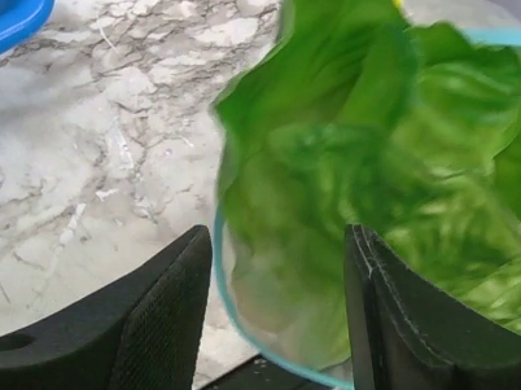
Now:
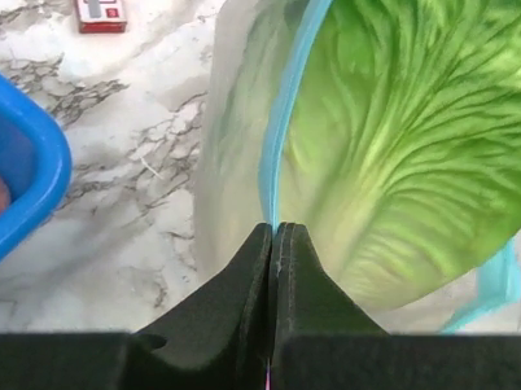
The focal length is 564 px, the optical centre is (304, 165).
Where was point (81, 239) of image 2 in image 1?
[31, 89]
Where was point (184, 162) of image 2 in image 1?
[140, 43]
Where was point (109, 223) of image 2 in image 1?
[61, 81]
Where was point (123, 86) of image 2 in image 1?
out of view
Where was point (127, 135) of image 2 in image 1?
[90, 4]
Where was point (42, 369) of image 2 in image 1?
on the gripper
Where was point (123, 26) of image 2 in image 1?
out of view
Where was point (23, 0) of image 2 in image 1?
out of view
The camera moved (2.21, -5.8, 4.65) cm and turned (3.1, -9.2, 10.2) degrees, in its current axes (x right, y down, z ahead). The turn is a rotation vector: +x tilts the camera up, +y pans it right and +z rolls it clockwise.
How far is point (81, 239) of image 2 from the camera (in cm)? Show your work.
Match in image 1: (31, 89)
Lens distortion: small
Corrected for the turn = (31, 89) rotated by (-3.1, 9.2, -10.2) degrees = (130, 162)
Parallax in y = 162 − 239 = -77 px
Pixels from centre = 162 − 165 = -3 px
Depth = (focal length × move down − pixels from centre × move ahead) / parallax = (564 × (-5.8) − (-3) × 4.65) / (-77) = (-3271.2 − (-13.95)) / (-77) = -3257.25 / (-77) = 42.3 cm
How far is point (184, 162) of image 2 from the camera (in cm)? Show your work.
Match in image 1: (140, 43)
Lens distortion: small
Corrected for the turn = (140, 43) rotated by (-3.1, 9.2, -10.2) degrees = (220, 100)
Parallax in y = 100 − 162 = -62 px
Pixels from centre = 100 − 165 = -65 px
Depth = (focal length × move down − pixels from centre × move ahead) / parallax = (564 × (-5.8) − (-65) × 4.65) / (-62) = (-3271.2 − (-302.25)) / (-62) = -2968.95 / (-62) = 47.9 cm
